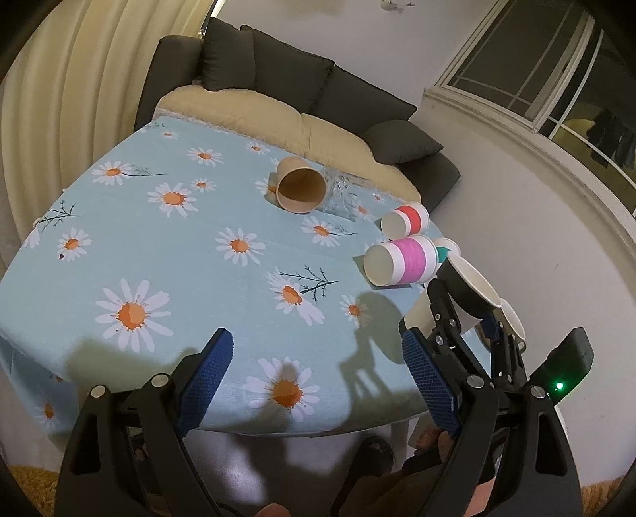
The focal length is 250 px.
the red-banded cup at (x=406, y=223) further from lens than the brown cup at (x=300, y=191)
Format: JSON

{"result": true}

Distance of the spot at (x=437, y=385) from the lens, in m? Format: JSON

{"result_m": 0.076}

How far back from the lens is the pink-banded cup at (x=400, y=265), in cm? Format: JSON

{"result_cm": 28.8}

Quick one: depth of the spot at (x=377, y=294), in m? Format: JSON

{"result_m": 0.308}

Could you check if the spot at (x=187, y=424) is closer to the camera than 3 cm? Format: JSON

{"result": false}

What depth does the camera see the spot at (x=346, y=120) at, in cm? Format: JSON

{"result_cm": 114.7}

